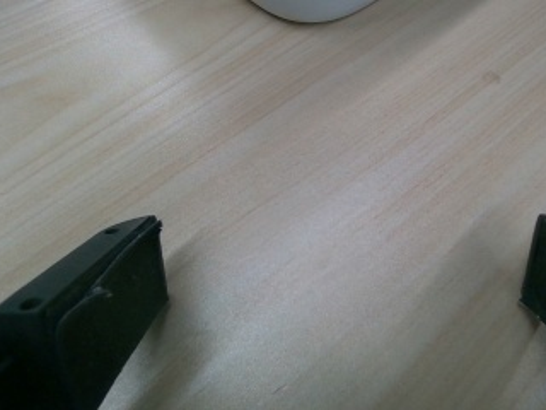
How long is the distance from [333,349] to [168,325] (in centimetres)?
4.3

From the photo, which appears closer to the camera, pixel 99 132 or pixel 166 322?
pixel 166 322

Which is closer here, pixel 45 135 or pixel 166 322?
pixel 166 322

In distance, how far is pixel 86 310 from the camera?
0.06 m

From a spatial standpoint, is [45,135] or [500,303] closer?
[500,303]

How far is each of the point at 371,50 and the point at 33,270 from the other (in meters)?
0.13

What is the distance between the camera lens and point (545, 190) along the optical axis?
0.10m

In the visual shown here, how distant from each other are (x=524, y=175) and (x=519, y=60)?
5.0 cm

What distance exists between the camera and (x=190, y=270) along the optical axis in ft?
0.34

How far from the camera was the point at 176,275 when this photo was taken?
4.06 inches

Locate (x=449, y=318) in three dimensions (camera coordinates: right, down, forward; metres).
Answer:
(0.046, 0.030, 0.092)

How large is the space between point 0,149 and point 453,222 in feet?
0.47

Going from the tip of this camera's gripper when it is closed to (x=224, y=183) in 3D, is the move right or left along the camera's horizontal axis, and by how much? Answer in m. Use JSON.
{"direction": "left", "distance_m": 0.035}

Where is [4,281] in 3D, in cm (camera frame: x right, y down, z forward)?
(-7.2, 2.1, 10.7)

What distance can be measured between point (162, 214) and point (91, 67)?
68 millimetres

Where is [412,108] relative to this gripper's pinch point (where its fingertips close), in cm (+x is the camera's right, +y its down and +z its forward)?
(2.7, -4.0, 1.0)

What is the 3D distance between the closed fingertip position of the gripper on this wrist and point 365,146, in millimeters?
29

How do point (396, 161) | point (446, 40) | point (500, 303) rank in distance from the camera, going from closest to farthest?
point (500, 303) → point (396, 161) → point (446, 40)

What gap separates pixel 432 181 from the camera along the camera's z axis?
0.360 feet

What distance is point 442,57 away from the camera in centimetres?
13.1

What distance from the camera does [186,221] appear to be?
0.361ft

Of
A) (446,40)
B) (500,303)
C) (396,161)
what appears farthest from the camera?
(446,40)

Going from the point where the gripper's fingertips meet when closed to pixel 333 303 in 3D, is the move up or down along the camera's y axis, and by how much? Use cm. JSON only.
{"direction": "down", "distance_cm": 1.8}

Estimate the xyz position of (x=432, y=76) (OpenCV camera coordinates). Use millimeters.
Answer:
(57, -46, 128)

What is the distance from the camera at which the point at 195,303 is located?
10.0 cm

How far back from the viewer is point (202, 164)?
11.8 cm

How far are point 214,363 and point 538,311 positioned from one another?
0.08 meters
